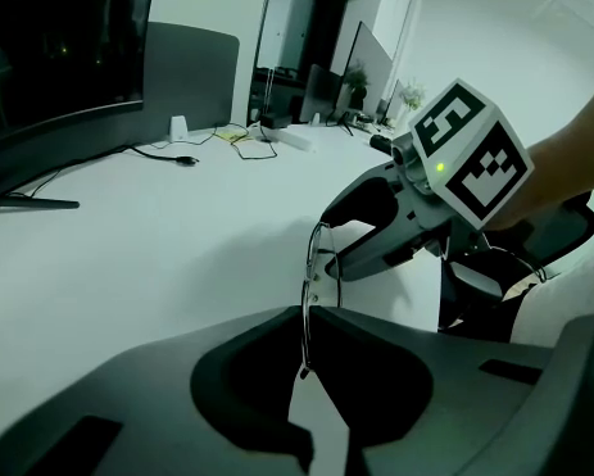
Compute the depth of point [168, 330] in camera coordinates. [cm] 14.3 centimetres.
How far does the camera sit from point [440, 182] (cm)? 10.0 centimetres.
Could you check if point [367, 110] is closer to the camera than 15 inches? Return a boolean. False
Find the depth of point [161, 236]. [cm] 20.5 centimetres.
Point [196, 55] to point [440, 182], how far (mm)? 508 millimetres.
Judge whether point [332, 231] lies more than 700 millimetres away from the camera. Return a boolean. False
